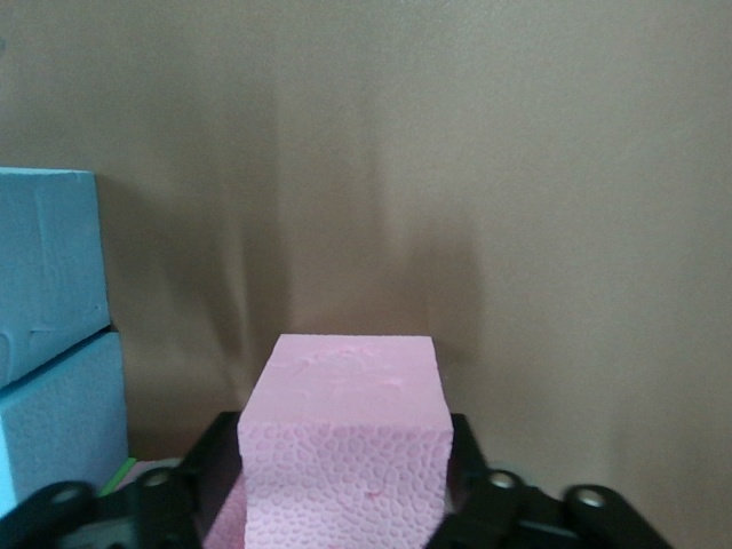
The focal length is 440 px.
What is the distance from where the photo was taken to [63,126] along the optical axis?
0.518 feet

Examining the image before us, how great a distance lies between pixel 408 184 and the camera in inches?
6.28

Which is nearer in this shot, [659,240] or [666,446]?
[659,240]

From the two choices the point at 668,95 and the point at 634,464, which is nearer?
the point at 668,95

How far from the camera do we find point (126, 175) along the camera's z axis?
0.162m

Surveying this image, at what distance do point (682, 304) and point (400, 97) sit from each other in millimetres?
132

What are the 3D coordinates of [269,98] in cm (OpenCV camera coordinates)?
(-3.5, -6.3, 15.4)

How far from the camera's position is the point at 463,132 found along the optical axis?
15.5 cm

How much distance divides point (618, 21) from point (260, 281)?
153mm

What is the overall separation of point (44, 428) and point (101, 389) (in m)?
0.029

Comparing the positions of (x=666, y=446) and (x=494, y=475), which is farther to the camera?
(x=666, y=446)

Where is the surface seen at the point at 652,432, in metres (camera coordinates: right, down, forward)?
(0.118, 0.064, 0.183)

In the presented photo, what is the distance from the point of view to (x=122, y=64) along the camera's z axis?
0.499 feet

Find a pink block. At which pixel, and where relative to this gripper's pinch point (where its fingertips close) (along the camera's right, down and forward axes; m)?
(341,439), offset (0.003, -0.019, -0.044)

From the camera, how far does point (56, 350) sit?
14.7 cm

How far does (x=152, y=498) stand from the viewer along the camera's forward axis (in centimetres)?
10.3

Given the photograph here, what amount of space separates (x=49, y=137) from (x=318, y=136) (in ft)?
0.321

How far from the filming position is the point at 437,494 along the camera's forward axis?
0.410 ft
